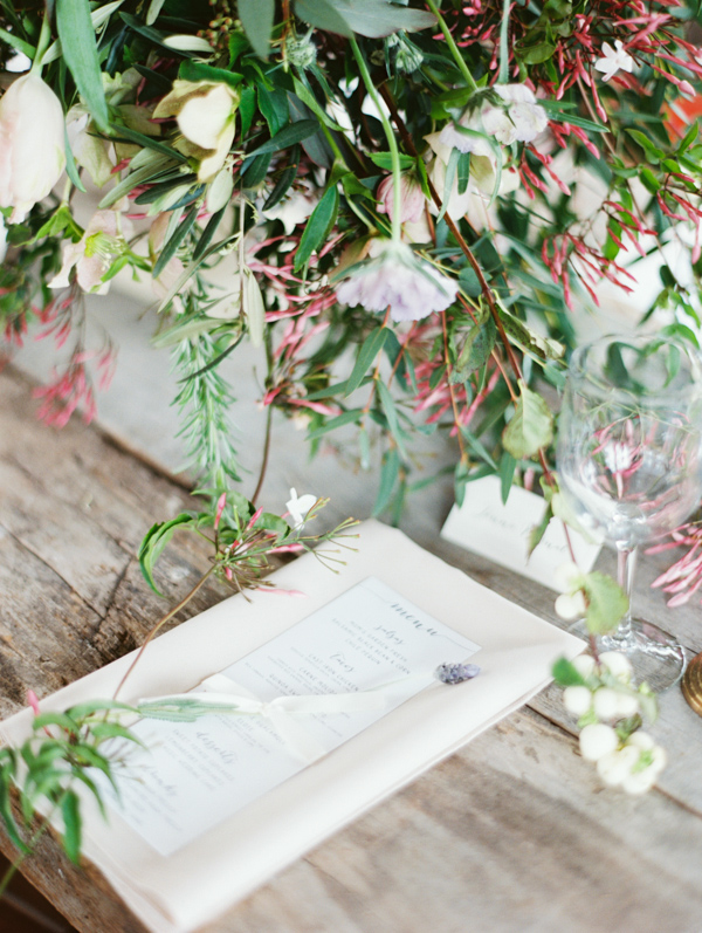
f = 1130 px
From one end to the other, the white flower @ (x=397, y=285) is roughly 46 mm.
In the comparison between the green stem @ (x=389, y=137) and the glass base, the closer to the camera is the green stem.
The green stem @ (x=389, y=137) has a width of 3 mm.
